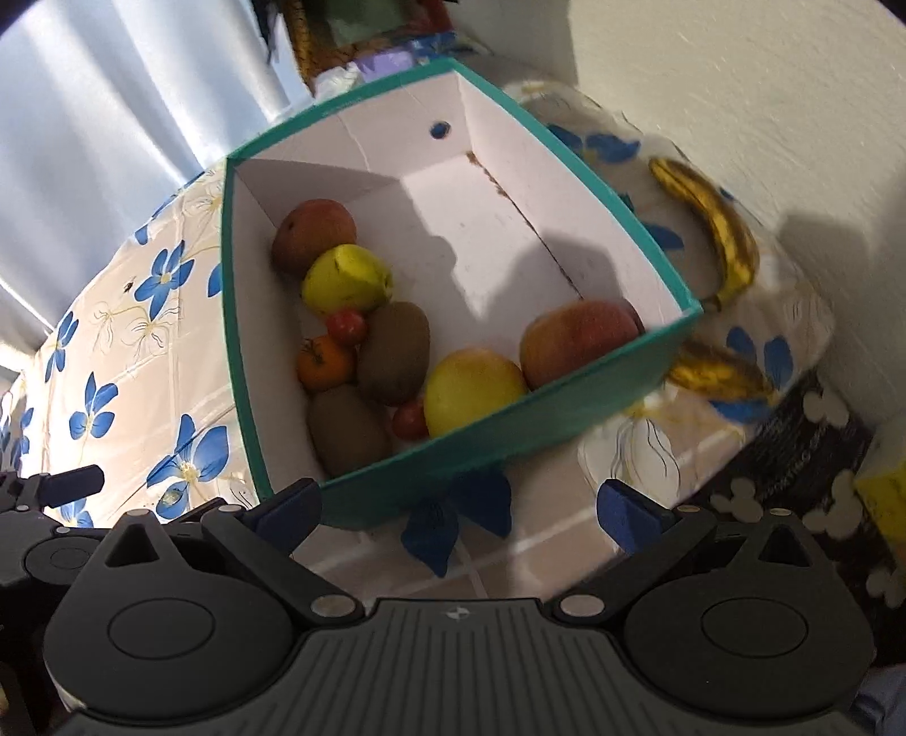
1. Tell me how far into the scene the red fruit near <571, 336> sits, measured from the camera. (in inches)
8.1 inches
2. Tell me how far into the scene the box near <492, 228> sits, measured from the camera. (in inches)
13.0 inches
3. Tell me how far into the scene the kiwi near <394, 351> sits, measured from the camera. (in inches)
10.2 inches
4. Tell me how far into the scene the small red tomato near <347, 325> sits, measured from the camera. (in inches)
10.1 inches
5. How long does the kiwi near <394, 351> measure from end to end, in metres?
0.069 metres
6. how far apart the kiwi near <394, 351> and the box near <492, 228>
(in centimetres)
14.5 centimetres
